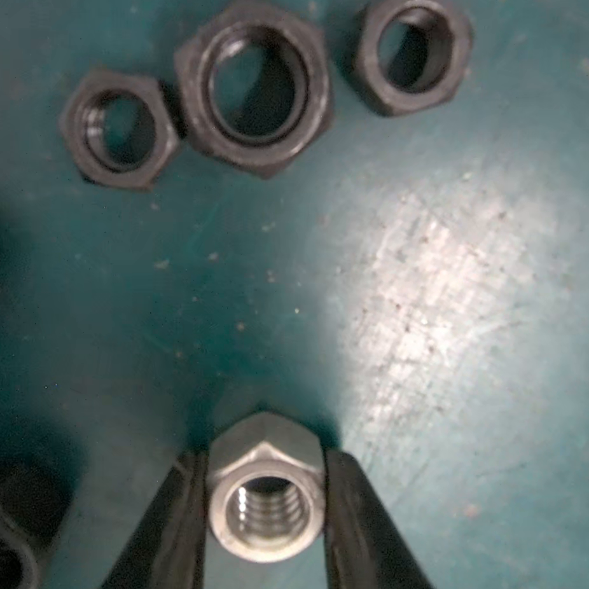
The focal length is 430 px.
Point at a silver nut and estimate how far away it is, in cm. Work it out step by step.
Pixel: (268, 460)
Edges: (208, 487), (324, 487)
Apparent span = 324 - 208 = 116 px
Real span ≈ 2.2 cm
Depth = focal length · real span / apparent span = 430 · 2.2 / 116 = 8.2 cm
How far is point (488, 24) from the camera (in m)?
0.07
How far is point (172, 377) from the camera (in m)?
0.09
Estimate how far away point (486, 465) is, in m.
0.10
